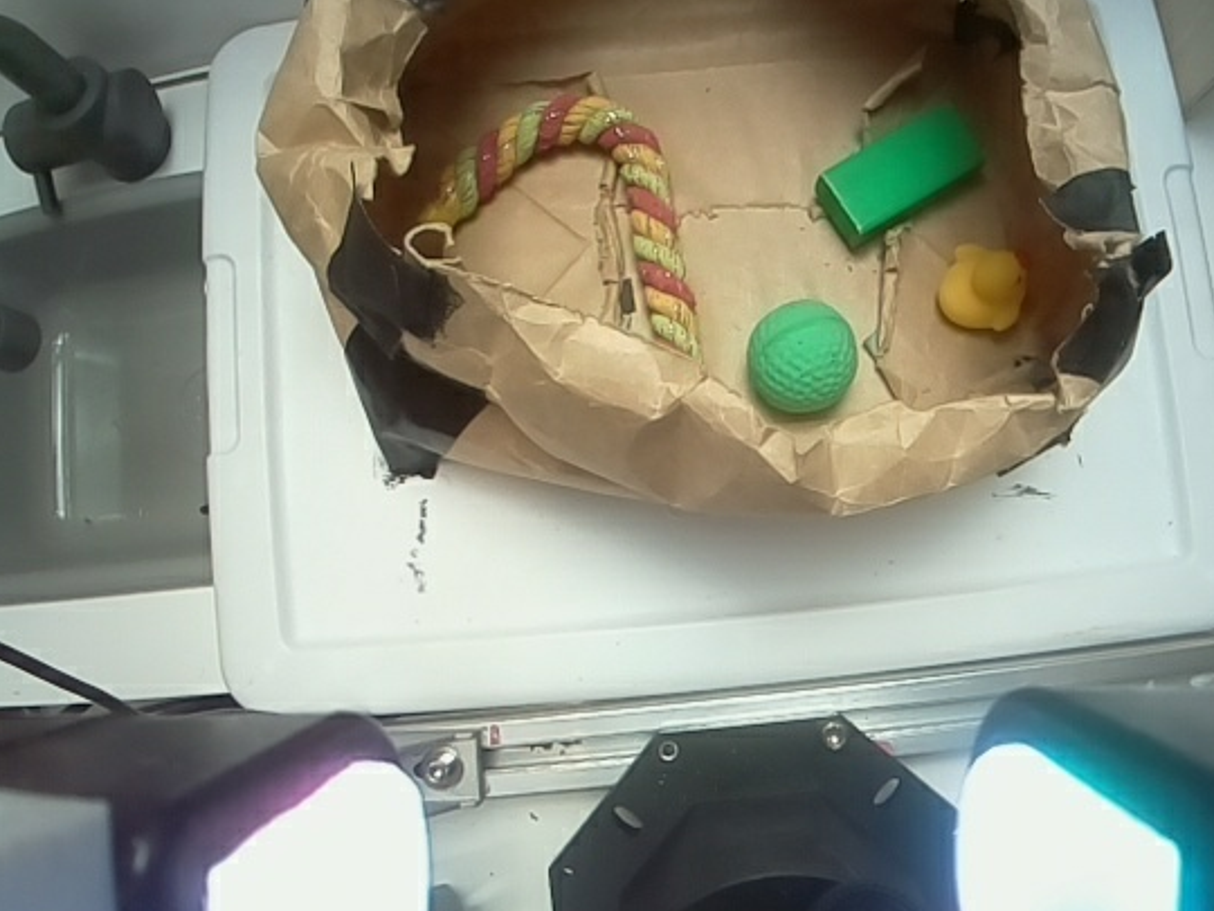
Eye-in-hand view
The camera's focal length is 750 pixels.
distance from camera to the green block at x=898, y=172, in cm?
approximately 28.5 cm

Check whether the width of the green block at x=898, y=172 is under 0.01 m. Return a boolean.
false

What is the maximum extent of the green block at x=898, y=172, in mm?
approximately 67 mm

